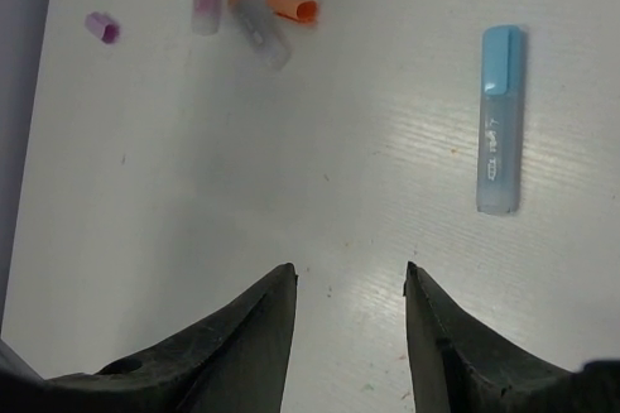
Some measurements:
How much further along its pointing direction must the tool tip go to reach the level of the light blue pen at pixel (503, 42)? 19.6 cm more.
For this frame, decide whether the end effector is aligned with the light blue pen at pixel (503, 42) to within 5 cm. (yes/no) No.
